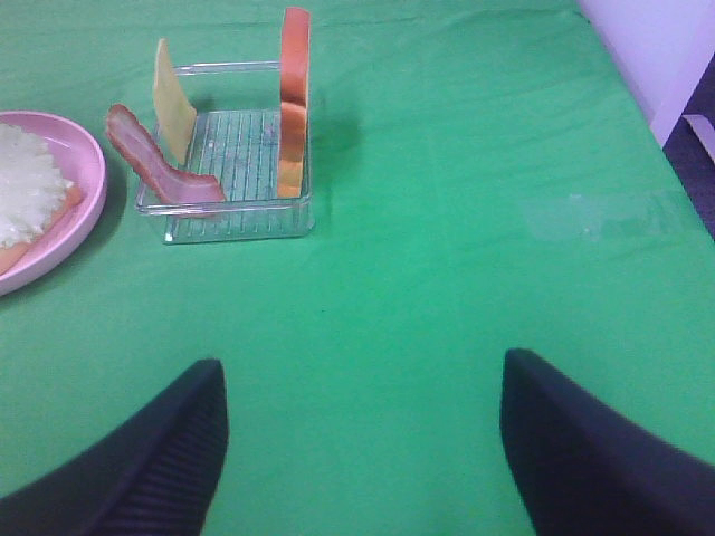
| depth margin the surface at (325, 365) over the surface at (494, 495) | 5.4 centimeters. |
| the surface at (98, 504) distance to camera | 6.7 centimeters. |
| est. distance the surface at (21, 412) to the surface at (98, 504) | 36.1 centimeters. |
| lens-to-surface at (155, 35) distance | 65.1 centimeters. |
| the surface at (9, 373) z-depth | 38.4 centimeters. |
